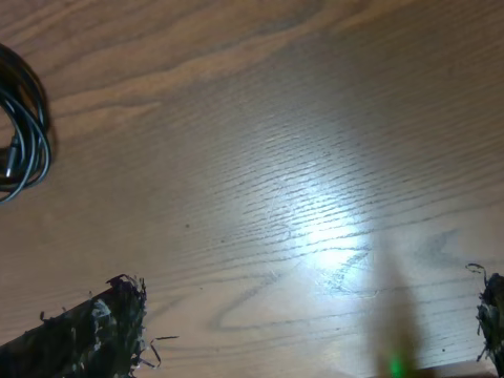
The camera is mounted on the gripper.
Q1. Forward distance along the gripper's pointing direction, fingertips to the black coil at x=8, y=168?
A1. 19.1 centimeters.

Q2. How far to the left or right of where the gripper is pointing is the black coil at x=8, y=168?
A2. Left by 24.9 centimeters.

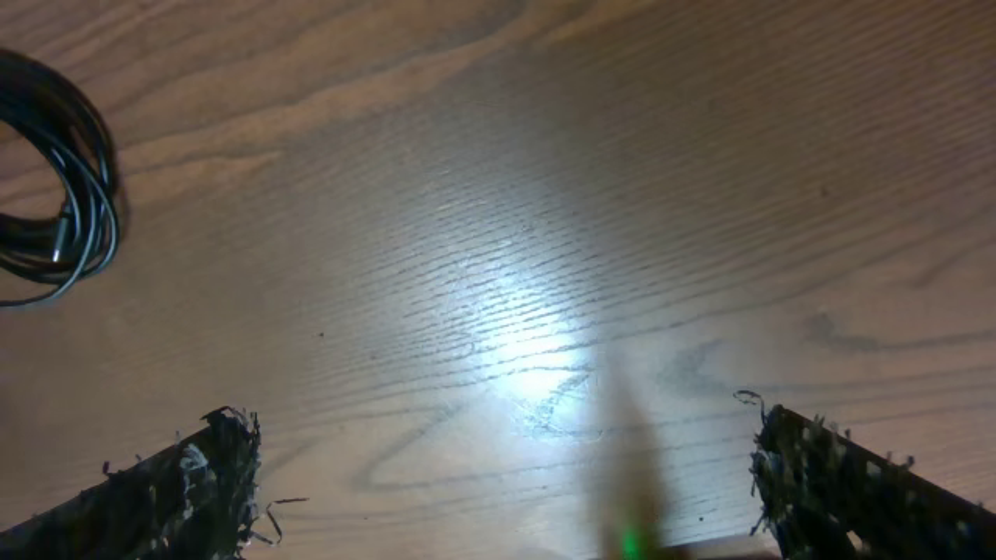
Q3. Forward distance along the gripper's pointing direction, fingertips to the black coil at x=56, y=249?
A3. 19.1 centimeters.

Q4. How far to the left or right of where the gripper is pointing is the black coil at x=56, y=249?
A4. Left by 25.0 centimeters.

